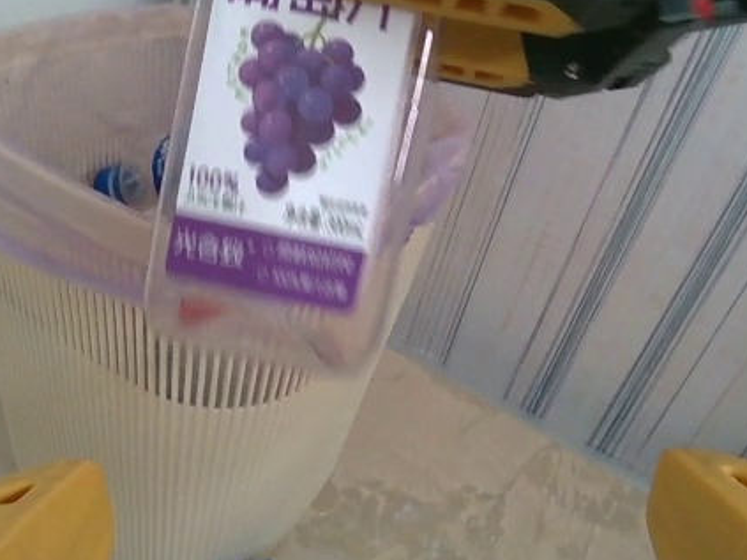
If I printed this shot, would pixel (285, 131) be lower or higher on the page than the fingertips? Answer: Pixel (285, 131) is higher in the shot.
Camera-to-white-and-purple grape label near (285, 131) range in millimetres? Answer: It's about 178 mm away.
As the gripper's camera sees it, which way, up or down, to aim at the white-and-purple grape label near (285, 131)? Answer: Head up to aim at the white-and-purple grape label near (285, 131).
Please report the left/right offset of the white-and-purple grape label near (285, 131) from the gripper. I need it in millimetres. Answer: For the white-and-purple grape label near (285, 131): 23 mm to the left.
